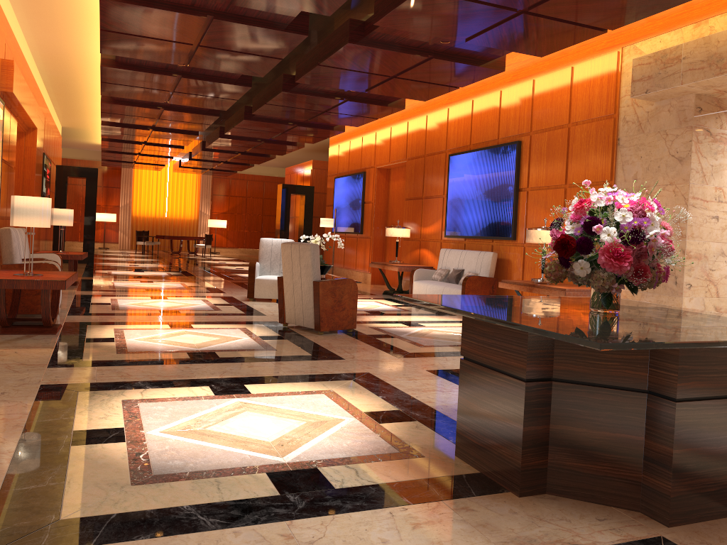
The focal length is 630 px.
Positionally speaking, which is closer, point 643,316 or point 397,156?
point 643,316

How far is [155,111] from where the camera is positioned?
39.7 feet

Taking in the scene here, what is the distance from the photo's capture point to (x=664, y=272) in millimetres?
3021

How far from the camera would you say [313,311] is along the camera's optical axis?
6659mm

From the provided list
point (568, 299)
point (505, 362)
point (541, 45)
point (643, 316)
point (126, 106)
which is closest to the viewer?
point (505, 362)

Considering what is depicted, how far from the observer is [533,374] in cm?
264

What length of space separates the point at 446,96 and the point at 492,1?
220 inches

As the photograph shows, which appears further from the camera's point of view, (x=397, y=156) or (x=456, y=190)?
(x=397, y=156)

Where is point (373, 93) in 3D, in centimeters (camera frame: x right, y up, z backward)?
(16, 237, -969)

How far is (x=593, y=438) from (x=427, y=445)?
915mm

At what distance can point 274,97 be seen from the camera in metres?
10.4

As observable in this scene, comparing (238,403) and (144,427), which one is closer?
(144,427)

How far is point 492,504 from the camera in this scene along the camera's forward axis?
2.54m

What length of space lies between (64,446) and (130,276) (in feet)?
34.9

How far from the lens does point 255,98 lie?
11692 millimetres

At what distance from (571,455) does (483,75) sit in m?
6.55

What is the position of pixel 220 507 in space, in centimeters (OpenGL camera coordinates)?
(-54, -99, -239)

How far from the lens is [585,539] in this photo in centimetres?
228

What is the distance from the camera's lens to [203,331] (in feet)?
21.4

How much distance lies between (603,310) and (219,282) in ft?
34.0

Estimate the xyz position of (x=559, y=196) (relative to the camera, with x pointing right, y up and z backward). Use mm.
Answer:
(2604, 681, -8375)

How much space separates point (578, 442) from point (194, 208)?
2743 centimetres

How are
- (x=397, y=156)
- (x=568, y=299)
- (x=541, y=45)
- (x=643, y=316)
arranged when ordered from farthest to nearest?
1. (x=397, y=156)
2. (x=541, y=45)
3. (x=568, y=299)
4. (x=643, y=316)
